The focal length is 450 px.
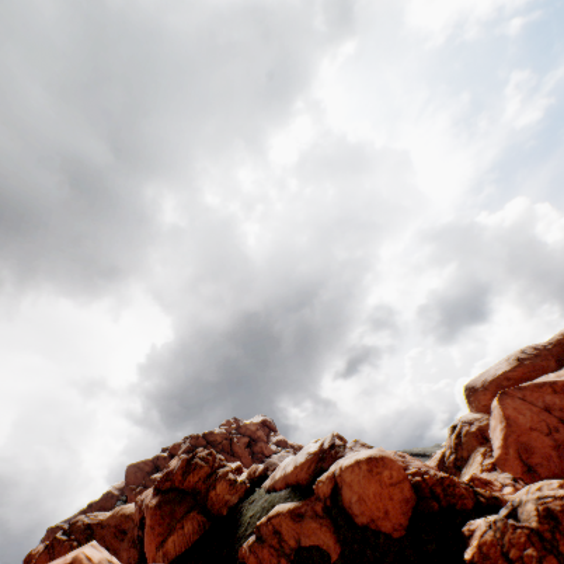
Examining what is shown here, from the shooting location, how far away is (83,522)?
54923mm

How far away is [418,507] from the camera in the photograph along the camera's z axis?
2710 cm

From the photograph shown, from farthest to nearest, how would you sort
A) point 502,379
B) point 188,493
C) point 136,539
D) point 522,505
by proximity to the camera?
point 502,379 → point 136,539 → point 188,493 → point 522,505

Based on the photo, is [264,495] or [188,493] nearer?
[264,495]

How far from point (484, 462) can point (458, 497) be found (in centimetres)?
3837

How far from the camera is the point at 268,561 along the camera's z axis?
29012 millimetres

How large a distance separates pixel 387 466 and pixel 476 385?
47955mm

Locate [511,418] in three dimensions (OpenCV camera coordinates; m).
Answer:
(25.18, 15.93, 52.60)

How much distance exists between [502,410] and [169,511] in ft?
128

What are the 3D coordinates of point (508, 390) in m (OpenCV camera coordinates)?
(26.60, 13.72, 56.73)

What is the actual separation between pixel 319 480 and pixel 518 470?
30.0m

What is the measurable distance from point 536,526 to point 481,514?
582 cm

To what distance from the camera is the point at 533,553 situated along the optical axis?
65.0 feet

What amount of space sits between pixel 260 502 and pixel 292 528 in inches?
295

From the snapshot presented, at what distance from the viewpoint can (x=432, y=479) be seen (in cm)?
2839

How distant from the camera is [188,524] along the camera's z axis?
40.8 metres

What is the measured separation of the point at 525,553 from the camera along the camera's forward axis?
2008 centimetres

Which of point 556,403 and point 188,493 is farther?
point 556,403

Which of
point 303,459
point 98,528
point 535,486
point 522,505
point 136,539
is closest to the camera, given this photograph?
point 522,505

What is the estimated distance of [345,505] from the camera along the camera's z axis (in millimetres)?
28843

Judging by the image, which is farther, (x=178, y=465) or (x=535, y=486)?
(x=178, y=465)

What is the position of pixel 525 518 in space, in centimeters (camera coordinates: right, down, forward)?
(1125, 1132, 2151)

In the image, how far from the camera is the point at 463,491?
2750 centimetres
